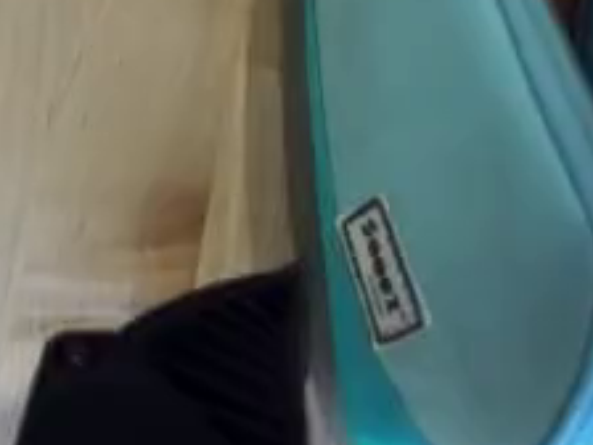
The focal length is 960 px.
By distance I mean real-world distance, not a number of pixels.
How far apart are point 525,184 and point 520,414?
0.167 feet

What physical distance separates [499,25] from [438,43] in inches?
0.62

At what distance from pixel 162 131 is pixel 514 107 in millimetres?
112

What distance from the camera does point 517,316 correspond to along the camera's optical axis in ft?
0.68

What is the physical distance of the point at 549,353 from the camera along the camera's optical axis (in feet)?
0.66

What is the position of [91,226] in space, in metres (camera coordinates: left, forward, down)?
(0.057, 0.269, 0.001)

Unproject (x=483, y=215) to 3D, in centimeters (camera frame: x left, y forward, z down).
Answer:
(-4.2, 21.4, -0.1)

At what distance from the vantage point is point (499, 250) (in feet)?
0.69

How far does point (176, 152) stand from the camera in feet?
0.92

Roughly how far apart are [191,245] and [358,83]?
0.227 ft

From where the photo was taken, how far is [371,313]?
0.809ft

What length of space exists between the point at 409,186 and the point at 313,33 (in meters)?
0.06

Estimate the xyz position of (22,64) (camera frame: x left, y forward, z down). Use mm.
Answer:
(78, 278, -45)

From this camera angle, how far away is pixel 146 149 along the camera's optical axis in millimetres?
279

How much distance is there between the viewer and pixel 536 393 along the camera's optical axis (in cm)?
20.6

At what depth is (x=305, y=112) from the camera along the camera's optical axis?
294 mm

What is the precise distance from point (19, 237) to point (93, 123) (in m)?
0.04

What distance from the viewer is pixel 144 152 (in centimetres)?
27.9
